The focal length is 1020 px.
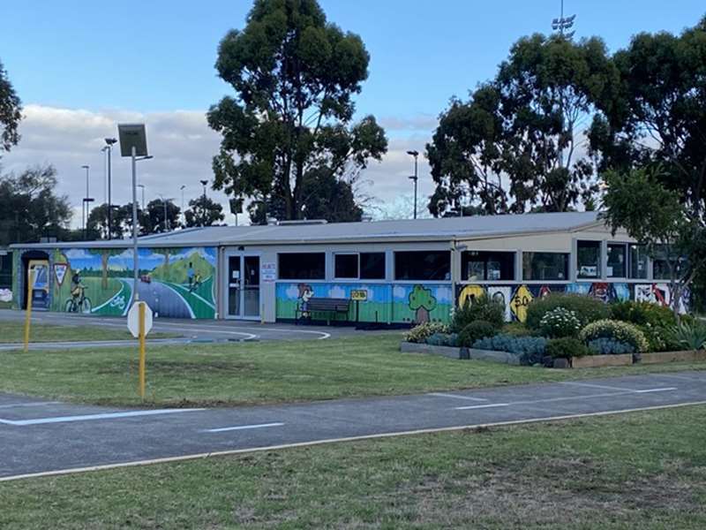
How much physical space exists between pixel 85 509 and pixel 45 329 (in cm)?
2160

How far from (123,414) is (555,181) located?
44.2 metres

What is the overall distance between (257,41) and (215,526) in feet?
148

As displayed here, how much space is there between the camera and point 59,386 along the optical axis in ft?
47.6

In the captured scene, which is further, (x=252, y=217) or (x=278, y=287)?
(x=252, y=217)

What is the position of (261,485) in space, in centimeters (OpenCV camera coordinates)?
(-70, 169, 784)

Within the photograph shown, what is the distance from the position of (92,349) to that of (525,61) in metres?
36.8

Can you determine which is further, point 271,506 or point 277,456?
point 277,456

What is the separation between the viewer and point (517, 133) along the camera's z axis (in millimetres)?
54344

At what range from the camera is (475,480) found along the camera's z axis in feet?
26.8

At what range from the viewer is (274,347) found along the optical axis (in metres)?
22.0

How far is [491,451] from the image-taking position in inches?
373

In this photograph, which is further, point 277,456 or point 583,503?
point 277,456

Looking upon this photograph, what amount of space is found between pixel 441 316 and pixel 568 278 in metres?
5.24

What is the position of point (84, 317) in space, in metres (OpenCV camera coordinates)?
(-9.41, 1.84, 35.81)

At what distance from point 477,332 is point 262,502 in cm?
1393

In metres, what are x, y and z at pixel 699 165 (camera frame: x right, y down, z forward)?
(16.64, -4.77, 49.16)

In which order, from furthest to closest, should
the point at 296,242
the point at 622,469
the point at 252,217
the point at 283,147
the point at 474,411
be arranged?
the point at 252,217, the point at 283,147, the point at 296,242, the point at 474,411, the point at 622,469

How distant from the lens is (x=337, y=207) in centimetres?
6800

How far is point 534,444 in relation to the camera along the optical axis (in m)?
9.90

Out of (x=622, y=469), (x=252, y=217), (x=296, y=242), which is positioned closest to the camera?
(x=622, y=469)

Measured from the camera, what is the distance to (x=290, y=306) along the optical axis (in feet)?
107

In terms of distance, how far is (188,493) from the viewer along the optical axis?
7.52 m
